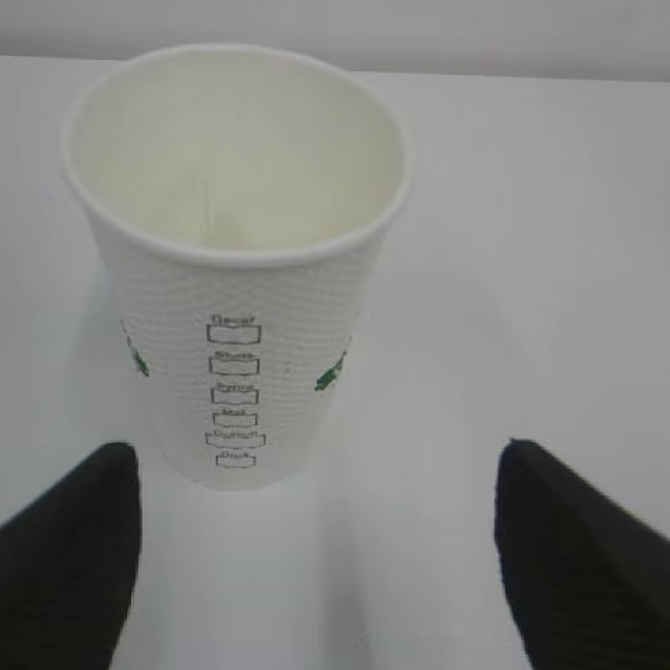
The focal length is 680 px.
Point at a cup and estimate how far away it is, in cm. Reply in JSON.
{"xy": [237, 267], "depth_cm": 13.4}
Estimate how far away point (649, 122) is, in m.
0.421
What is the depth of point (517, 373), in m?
0.274
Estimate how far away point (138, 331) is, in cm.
17.0
